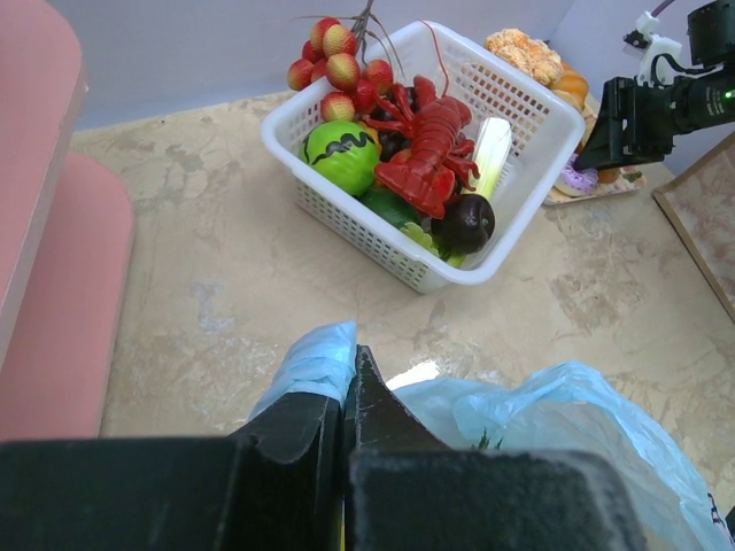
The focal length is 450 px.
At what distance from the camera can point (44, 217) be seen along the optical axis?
240 mm

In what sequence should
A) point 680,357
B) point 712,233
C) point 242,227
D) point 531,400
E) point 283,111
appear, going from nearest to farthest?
point 531,400 → point 283,111 → point 242,227 → point 680,357 → point 712,233

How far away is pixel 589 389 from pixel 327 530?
0.852 feet

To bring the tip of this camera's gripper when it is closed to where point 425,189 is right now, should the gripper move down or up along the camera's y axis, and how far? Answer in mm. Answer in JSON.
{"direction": "up", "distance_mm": 110}

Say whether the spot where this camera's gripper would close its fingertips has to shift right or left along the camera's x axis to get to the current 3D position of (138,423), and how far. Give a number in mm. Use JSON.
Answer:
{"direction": "left", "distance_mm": 187}

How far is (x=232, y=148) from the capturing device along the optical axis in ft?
1.765

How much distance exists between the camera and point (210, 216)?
48.3 cm

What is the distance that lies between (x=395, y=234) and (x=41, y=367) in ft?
0.991

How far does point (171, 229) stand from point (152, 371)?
15.4 centimetres

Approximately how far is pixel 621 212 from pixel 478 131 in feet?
0.809

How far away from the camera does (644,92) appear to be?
1.722ft

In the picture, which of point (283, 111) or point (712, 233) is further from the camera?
point (712, 233)

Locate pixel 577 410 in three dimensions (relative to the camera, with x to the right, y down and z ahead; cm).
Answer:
(12.9, 8.4, 28.4)

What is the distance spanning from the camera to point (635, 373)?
1.685 feet

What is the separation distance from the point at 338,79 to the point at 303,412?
17.10 inches

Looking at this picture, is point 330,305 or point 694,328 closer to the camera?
point 330,305

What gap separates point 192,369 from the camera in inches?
15.69

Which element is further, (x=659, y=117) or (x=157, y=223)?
(x=659, y=117)

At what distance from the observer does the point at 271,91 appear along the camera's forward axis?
1.985 ft

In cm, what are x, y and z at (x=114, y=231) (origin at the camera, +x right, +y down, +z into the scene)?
(-24.5, -4.5, 41.7)

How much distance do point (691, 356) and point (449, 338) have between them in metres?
0.322

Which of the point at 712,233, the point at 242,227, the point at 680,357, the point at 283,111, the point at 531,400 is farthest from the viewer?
the point at 712,233

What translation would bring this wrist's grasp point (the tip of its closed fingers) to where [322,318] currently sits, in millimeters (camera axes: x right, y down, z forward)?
(-45, 15, 306)

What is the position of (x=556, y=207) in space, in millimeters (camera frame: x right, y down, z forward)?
(255, -101, 626)

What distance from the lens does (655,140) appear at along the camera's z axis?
541 millimetres

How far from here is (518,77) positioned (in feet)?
1.903

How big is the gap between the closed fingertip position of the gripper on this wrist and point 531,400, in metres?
0.190
